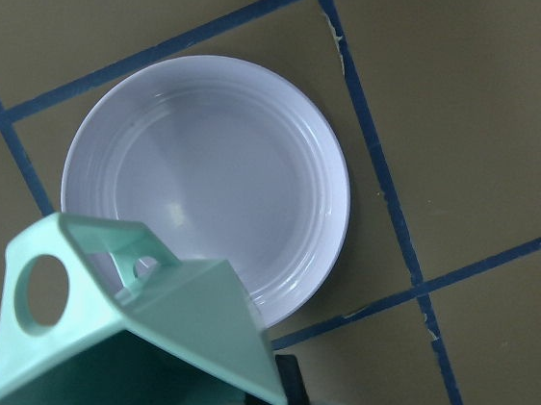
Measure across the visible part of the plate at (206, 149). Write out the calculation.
True span ≈ 19.2 cm
Opposite edges: (98, 102), (343, 240)
Apparent span = √((343 - 98)² + (240 - 102)²) = 281 px
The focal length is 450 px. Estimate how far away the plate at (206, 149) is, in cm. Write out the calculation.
Distance = focal length × true span / apparent span = 450 × 19.2 / 281 = 30.7 cm
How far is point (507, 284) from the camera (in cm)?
35.7
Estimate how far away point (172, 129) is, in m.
0.319
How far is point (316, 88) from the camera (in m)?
0.319
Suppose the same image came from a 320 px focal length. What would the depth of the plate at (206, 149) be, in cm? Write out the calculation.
Distance = focal length × true span / apparent span = 320 × 19.2 / 281 = 21.9 cm
